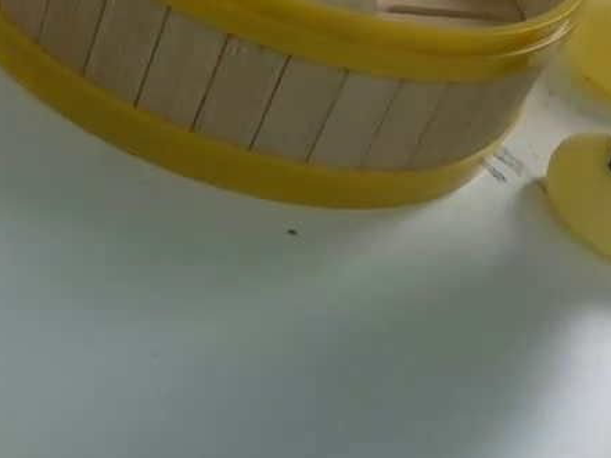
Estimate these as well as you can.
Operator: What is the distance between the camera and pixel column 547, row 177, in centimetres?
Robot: around 44.6 centimetres
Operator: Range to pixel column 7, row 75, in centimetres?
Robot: around 38.5 centimetres
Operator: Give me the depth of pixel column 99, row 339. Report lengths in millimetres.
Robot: around 320 millimetres
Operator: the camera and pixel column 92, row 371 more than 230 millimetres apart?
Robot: yes
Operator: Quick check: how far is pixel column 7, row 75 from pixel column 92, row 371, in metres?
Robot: around 0.118 metres
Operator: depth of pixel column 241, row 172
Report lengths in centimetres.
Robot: around 38.3 centimetres
